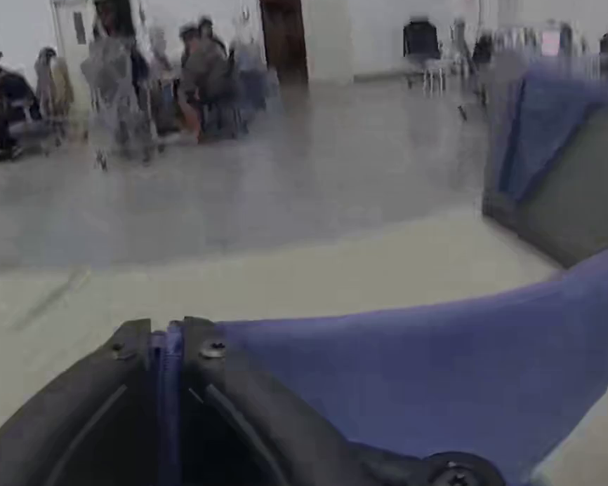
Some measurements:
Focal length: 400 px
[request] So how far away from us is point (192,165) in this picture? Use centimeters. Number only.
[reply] 345.3
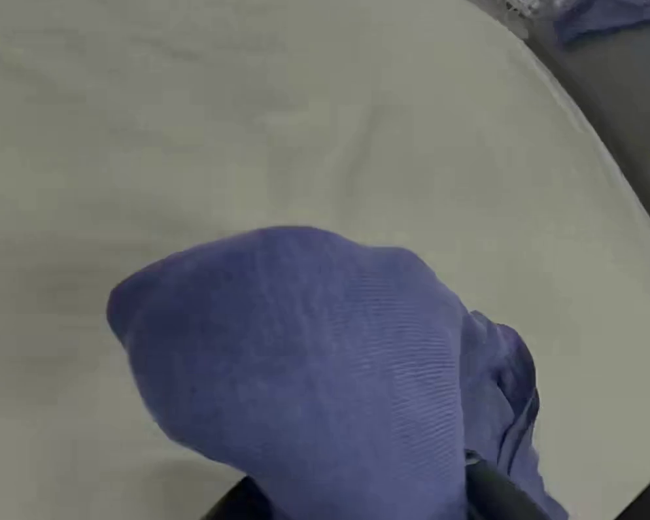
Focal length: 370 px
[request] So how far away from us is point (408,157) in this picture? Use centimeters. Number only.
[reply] 34.5
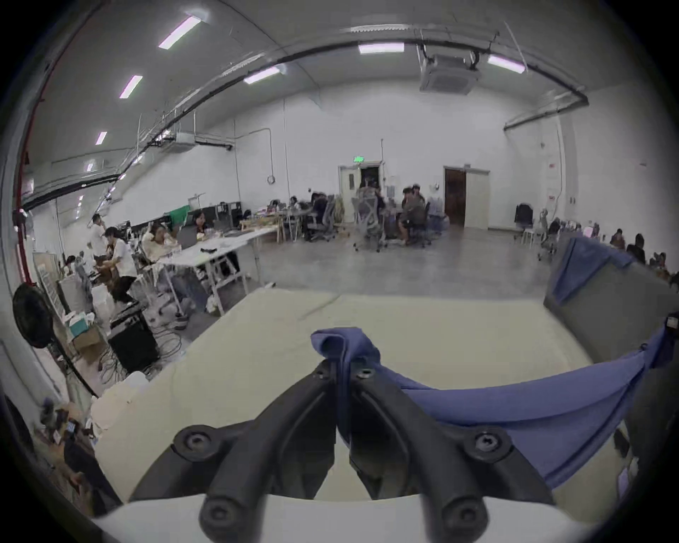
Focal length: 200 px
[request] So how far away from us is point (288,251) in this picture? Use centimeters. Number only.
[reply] 423.4
